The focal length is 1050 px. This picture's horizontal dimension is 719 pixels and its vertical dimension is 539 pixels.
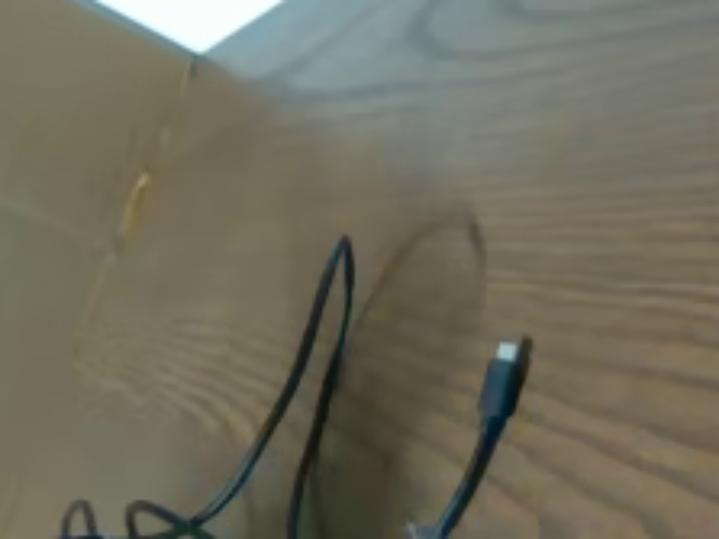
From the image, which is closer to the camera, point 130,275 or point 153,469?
point 153,469

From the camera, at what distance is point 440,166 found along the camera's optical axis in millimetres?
503

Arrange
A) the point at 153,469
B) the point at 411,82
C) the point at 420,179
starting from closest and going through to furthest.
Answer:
the point at 420,179 → the point at 411,82 → the point at 153,469

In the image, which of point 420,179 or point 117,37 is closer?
point 420,179

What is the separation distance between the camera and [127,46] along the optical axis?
1048mm

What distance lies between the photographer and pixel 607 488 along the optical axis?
1.060ft

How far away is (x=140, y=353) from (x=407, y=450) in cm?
43.1

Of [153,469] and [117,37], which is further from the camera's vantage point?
[117,37]

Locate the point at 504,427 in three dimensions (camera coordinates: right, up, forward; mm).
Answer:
(51, -57, 380)

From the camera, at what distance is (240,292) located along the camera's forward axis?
67.8 centimetres

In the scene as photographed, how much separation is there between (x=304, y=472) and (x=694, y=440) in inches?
9.18

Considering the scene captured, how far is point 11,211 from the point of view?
0.994 metres

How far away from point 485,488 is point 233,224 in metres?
0.406

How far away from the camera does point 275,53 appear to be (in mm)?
822

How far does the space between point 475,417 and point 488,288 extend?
56mm

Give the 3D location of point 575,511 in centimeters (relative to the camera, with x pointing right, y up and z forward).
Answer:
(6.6, -7.5, 33.1)

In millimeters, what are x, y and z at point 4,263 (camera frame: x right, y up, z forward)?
(-346, 6, 992)

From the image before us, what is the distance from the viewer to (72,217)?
1.022 metres

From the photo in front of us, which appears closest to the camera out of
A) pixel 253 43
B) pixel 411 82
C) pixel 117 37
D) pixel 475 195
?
pixel 475 195

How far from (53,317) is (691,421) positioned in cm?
81.0

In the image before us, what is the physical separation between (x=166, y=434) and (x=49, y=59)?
0.489 meters

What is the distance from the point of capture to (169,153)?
3.276 feet

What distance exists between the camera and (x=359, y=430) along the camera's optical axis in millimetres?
470
